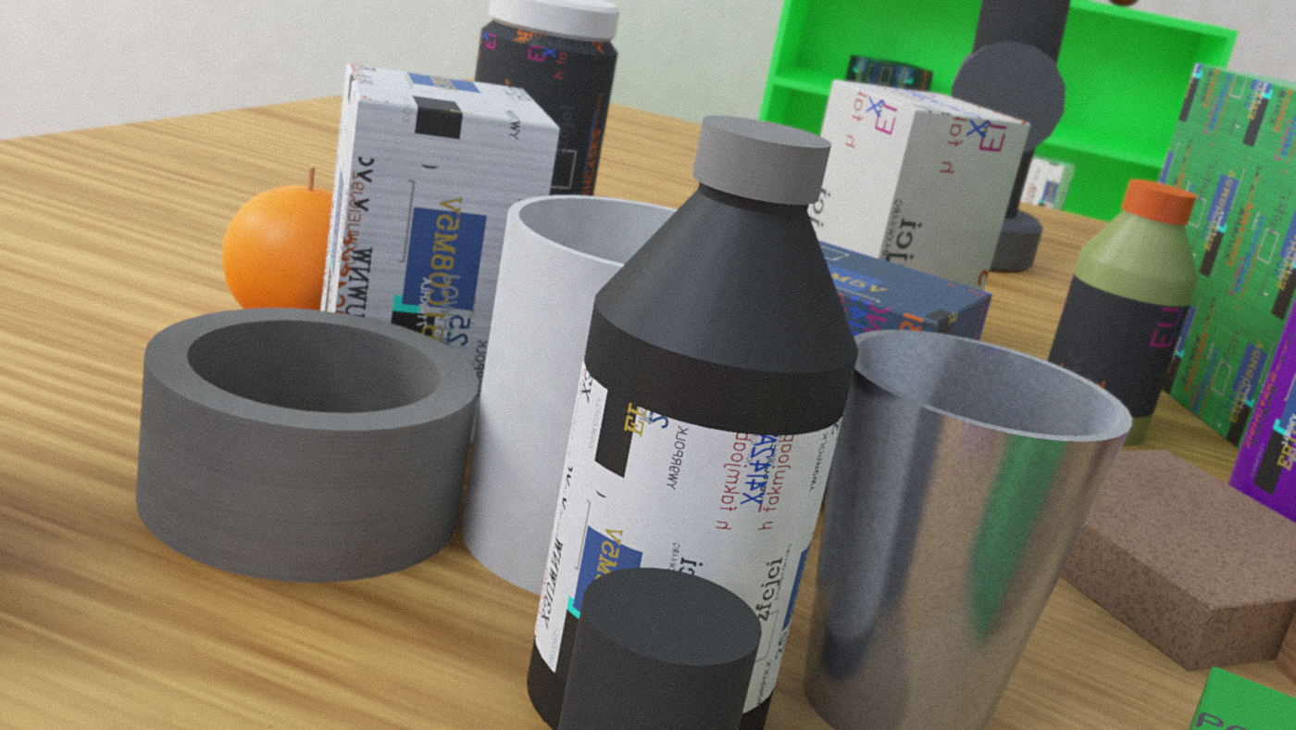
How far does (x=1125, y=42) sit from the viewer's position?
2410mm

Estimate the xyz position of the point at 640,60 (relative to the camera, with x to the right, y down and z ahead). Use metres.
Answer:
(-0.018, -0.698, 3.008)

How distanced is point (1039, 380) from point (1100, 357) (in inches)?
10.47

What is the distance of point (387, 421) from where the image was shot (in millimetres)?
371

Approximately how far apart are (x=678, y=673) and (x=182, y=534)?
0.589 feet

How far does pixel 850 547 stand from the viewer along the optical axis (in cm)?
33.4

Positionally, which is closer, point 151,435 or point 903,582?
point 903,582

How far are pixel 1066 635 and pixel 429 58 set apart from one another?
2.508 meters

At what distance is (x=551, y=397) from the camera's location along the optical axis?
0.374 m

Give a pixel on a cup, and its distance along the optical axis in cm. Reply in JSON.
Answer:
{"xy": [947, 525], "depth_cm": 31.4}

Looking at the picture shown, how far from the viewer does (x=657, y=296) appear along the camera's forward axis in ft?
0.959

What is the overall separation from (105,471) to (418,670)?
0.140 meters

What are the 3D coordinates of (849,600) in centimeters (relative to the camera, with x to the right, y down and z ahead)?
(5.2, 6.1, 33.7)

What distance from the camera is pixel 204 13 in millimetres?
2488

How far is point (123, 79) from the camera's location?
8.069 ft

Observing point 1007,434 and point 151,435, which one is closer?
point 1007,434

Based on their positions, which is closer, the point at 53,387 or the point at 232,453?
the point at 232,453

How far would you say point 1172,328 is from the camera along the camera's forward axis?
0.603 meters
